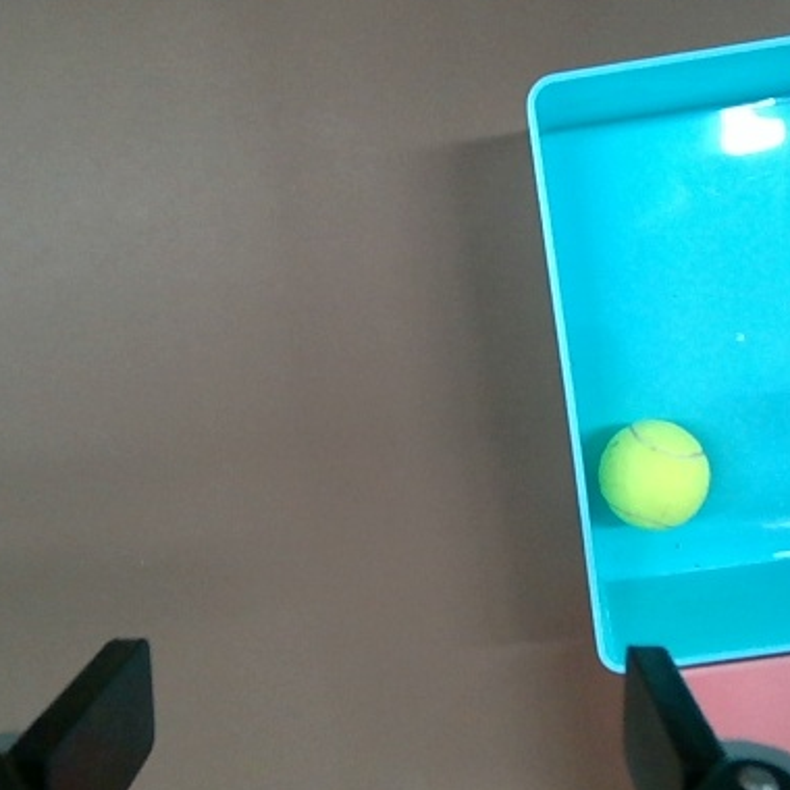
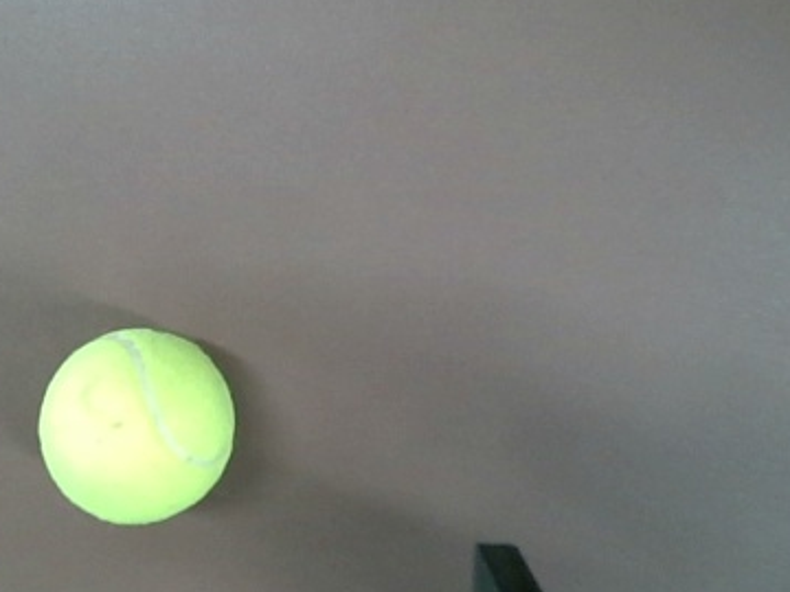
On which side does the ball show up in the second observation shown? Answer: Left
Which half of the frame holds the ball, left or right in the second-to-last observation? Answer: Right
